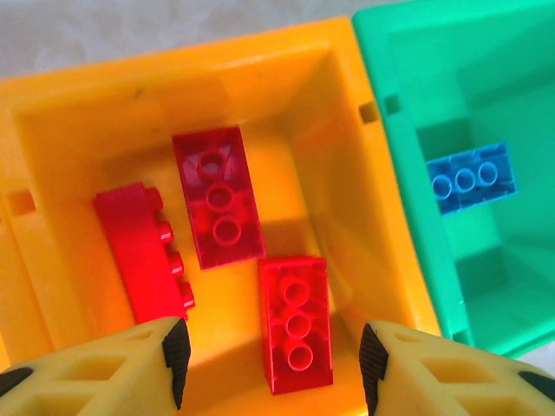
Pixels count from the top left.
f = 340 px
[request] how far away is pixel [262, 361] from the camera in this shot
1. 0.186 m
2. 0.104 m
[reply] 1.
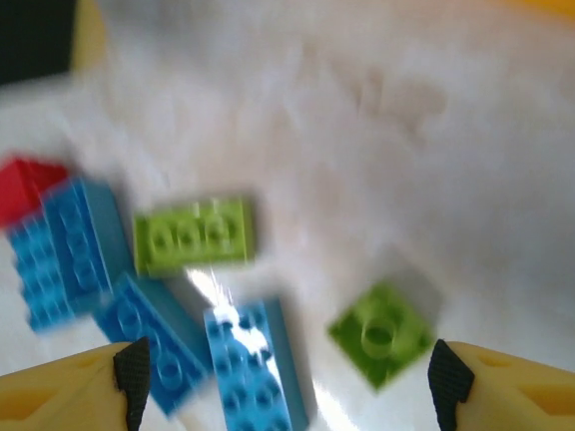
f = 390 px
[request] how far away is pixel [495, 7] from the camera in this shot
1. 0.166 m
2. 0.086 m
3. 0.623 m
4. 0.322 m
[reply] 1.
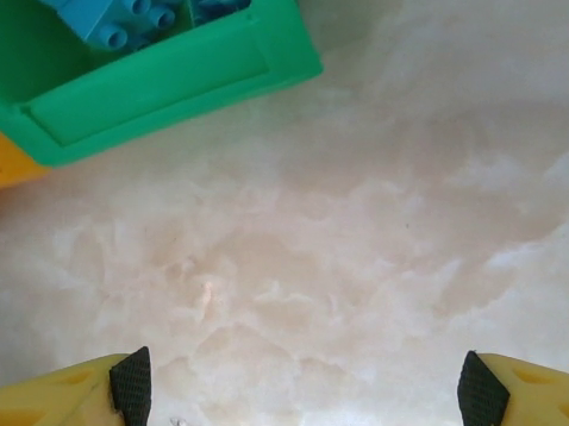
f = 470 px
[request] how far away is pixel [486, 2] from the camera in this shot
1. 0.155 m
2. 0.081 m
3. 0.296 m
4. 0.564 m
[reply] 1.
